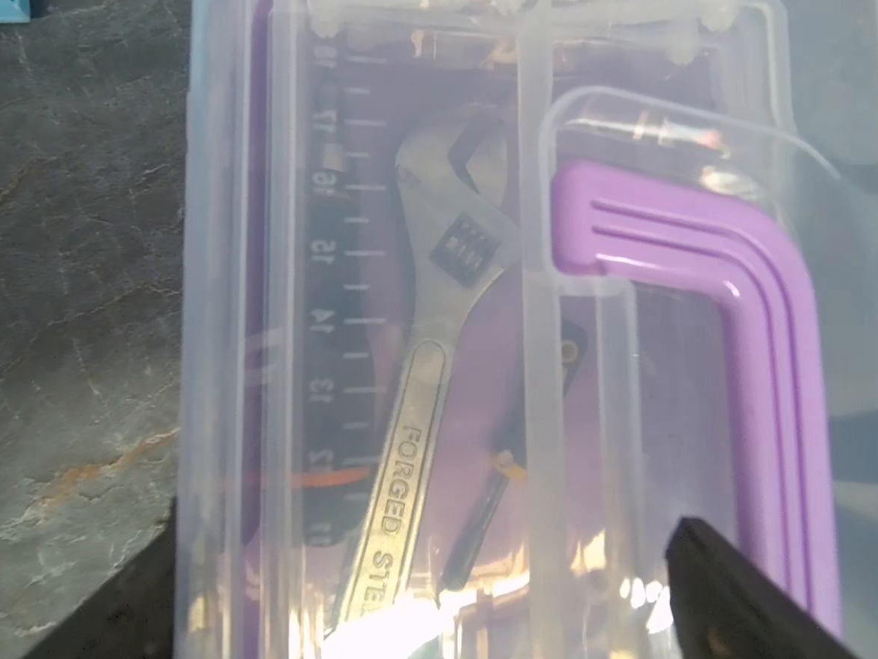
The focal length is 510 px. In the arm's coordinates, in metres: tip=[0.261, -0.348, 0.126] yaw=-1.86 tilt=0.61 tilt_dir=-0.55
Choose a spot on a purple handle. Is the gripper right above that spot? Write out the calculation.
Purple handle: pixel (750, 304)
Spot straight below the gripper: (375, 433)
Gap right in the picture ≈ 0.052 m
Gap up in the picture ≈ 0.042 m
Picture right, in the arm's axes = (cos(yaw), sin(yaw)) = (cos(-1.86), sin(-1.86)) = (-0.285, -0.958)
Picture up, in the arm's axes = (-sin(yaw), cos(yaw)) = (0.958, -0.285)
Move = gap right · picture right + gap up · picture up = 0.052 · (-0.285, -0.958) + 0.042 · (0.958, -0.285) = (0.025, -0.062) m
New position = tip + move = (0.261, -0.348) + (0.025, -0.062) = (0.286, -0.410) m
Distance to move = √(0.025² + (-0.062)²) = 0.067 m
Lined up (within 0.02 m)? 0.067 ≥ 0.02, so no
